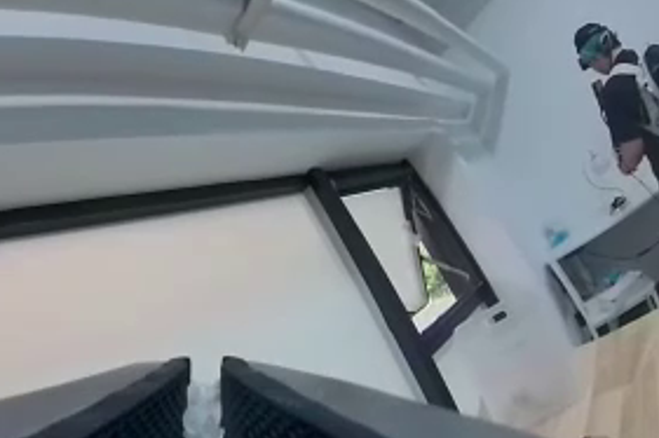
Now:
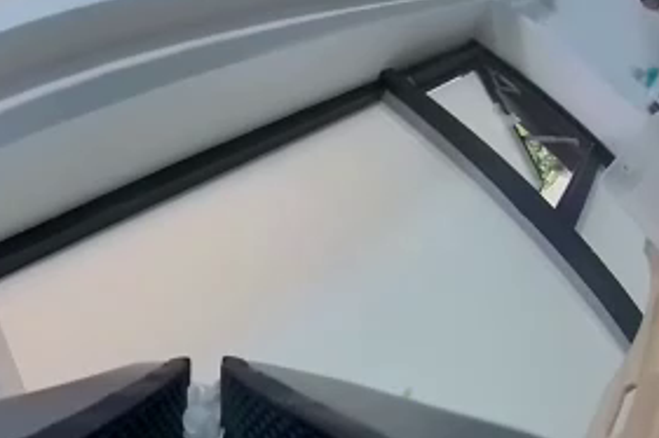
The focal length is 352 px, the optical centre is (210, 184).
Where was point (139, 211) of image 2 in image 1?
[52, 231]
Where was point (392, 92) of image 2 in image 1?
[314, 188]
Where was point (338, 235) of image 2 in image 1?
[220, 304]
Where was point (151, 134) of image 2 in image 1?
[83, 171]
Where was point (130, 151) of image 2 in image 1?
[60, 179]
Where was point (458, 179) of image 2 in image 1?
[344, 283]
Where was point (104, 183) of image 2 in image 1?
[28, 199]
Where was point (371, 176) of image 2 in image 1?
[268, 260]
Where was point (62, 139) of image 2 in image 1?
[2, 156]
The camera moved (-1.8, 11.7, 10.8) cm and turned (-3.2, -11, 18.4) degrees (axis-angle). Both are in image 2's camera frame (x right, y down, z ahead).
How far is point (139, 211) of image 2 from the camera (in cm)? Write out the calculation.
Match in image 1: (52, 231)
Lens distortion: too large to triangulate
Estimated depth ~ 96.7 cm
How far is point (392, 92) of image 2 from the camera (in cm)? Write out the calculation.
Match in image 1: (314, 188)
Lens distortion: too large to triangulate
Estimated depth ~ 128.3 cm
